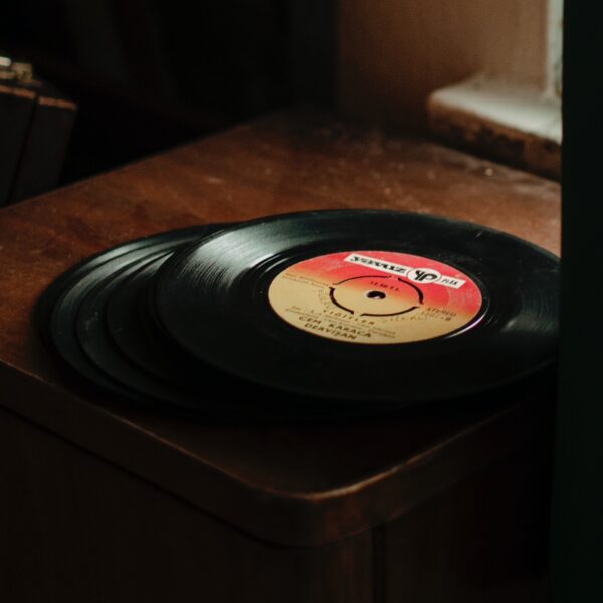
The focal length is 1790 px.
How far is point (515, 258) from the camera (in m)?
0.76
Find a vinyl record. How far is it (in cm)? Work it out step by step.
Position in the image: (362, 307)
Edges: (151, 297), (555, 313)
Size in the image = √((555 − 151)² + (313 − 297)²) = 404 px
Physical size ≈ 16.3 cm
Depth = focal length × physical size / size in the image = 1790 × 16.3 / 404 = 72.2 cm
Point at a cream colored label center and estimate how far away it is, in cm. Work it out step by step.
Position in the image: (375, 297)
Edges: (268, 293), (481, 302)
Size in the image = √((481 − 268)² + (302 − 293)²) = 213 px
Physical size ≈ 8.8 cm
Depth = focal length × physical size / size in the image = 1790 × 8.8 / 213 = 74.0 cm
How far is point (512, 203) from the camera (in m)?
0.90
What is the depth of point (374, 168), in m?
0.96
